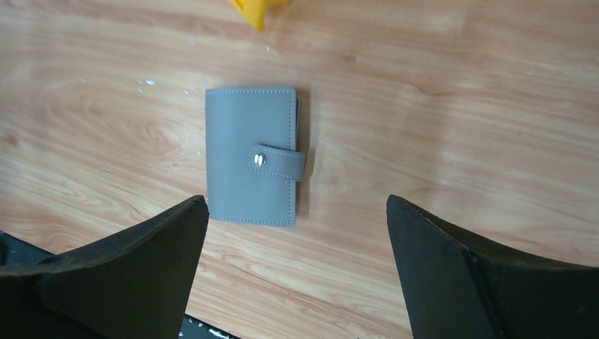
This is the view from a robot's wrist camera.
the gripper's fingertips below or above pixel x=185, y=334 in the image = above
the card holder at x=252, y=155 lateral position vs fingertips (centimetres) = left: 2.7
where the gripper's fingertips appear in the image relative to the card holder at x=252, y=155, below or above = below
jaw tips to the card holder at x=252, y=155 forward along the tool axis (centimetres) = 7.0
